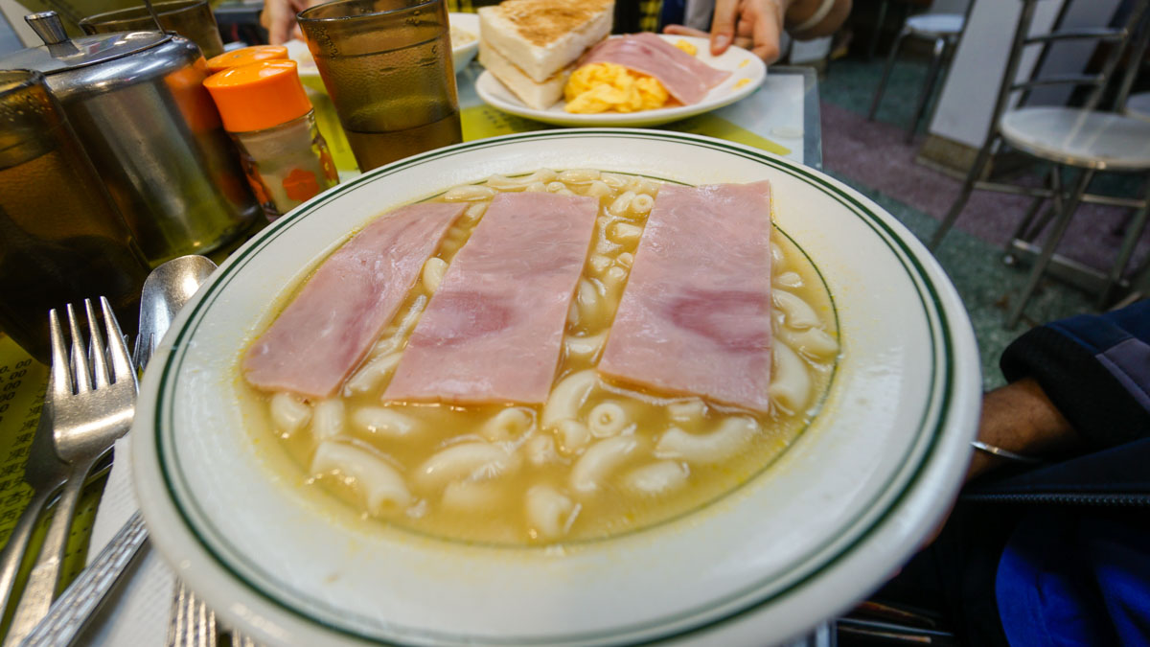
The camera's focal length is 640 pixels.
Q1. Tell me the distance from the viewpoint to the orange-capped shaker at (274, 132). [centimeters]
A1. 34.6 centimetres.

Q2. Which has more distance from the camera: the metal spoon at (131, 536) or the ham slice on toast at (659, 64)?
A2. The ham slice on toast.

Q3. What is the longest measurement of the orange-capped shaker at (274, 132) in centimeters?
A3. 8.1 centimetres.

